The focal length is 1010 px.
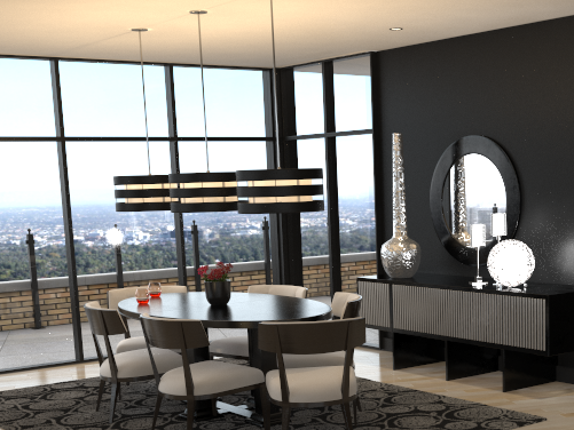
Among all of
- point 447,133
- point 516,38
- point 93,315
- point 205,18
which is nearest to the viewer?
point 93,315

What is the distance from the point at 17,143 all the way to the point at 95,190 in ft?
2.59

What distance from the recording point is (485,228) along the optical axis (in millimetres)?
8271

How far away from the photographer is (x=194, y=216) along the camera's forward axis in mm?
10202

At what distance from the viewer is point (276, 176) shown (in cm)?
614

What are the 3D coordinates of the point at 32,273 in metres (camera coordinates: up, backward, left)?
(-0.54, -9.34, 2.26)

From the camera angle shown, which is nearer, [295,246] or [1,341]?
[1,341]

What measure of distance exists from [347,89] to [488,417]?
165 inches

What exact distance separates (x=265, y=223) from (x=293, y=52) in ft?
6.59

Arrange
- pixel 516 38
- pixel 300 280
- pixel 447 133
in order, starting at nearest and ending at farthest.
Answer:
pixel 516 38, pixel 447 133, pixel 300 280

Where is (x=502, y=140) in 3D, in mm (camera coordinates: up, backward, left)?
(599, -8096, -1714)

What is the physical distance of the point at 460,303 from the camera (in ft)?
25.3

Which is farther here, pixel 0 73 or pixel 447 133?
pixel 0 73

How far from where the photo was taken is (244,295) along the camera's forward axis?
7.66m

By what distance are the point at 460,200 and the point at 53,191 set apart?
144 inches

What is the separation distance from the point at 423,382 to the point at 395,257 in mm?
1161

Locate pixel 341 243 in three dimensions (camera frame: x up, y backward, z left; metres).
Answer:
(-0.27, -9.96, -0.54)

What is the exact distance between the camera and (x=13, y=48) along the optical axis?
8.83 m

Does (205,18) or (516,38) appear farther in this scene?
(516,38)

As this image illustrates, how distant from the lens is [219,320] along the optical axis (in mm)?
6288

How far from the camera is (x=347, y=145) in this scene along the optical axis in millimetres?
9805

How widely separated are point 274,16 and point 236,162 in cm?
322

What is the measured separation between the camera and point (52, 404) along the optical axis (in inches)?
300
